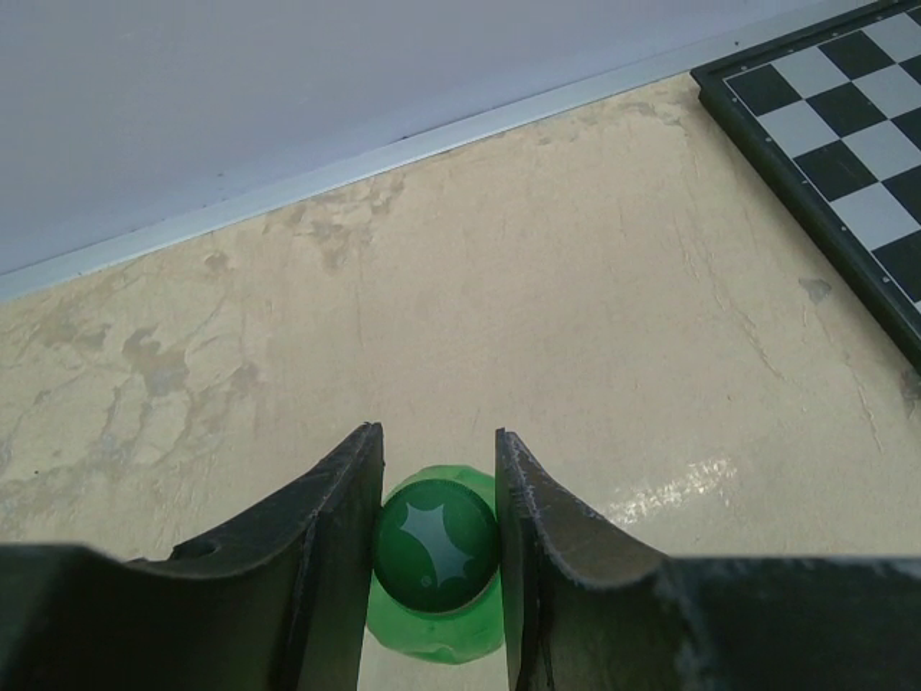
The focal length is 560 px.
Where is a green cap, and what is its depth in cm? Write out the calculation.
Location: (436, 536)
Endpoints: (436, 480), (436, 612)
Size in pixels = 612 - 480 = 132 px
Physical size ~ 2.8 cm
Depth = focal length * physical size / size in pixels = 560 * 2.8 / 132 = 11.9 cm
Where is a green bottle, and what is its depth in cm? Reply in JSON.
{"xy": [436, 590], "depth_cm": 11.9}
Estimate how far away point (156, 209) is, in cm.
35.2
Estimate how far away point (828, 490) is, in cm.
27.5
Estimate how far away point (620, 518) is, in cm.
27.4
